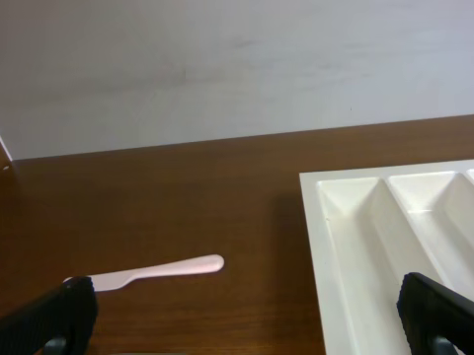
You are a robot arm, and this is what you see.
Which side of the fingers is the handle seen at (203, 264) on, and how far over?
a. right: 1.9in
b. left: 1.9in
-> b
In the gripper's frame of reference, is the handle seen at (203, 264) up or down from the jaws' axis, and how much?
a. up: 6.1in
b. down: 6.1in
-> b
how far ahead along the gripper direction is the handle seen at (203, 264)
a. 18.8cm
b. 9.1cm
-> a
